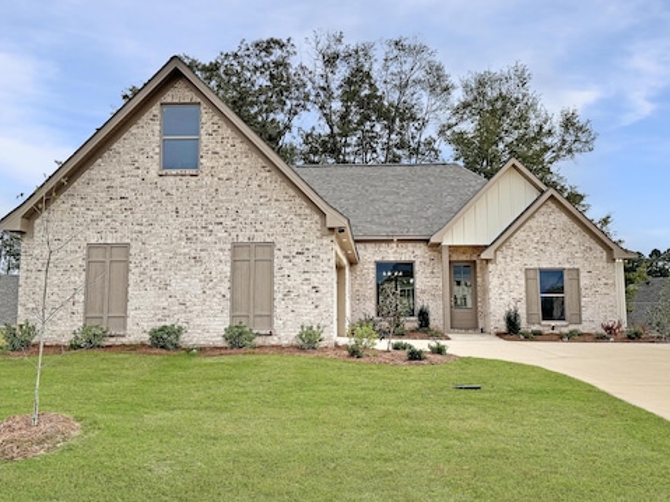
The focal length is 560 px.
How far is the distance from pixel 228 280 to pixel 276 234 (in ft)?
5.41

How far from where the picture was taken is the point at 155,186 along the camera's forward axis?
566 inches

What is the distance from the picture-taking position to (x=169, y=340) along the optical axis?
13498 millimetres

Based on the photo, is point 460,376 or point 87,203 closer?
point 460,376

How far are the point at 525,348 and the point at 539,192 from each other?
834 cm

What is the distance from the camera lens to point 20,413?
23.9 feet

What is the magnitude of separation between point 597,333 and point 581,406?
12.8 m

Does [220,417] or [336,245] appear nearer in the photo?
[220,417]

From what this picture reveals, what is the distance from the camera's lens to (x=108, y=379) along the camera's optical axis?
9.76 metres

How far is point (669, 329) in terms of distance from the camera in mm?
18905

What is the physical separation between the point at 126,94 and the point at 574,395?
3711 centimetres

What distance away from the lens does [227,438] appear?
6.23 m

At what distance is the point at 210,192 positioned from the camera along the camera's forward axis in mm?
14286

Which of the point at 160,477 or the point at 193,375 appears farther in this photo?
the point at 193,375

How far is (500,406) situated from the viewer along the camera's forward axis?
26.1 ft

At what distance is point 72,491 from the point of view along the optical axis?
15.7 feet

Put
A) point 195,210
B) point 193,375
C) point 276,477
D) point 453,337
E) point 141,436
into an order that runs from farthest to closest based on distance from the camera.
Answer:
point 453,337
point 195,210
point 193,375
point 141,436
point 276,477

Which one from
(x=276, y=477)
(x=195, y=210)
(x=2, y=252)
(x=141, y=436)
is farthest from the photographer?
(x=2, y=252)

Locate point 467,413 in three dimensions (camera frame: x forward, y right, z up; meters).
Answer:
(7.53, 1.77, -2.16)

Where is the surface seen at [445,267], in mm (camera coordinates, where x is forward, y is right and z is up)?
(20657, 4072, -605)

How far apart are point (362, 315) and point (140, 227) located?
9801 mm

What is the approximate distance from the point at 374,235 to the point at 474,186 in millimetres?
6103

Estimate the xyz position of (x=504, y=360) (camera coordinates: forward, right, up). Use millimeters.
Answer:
(12670, 3812, -2446)
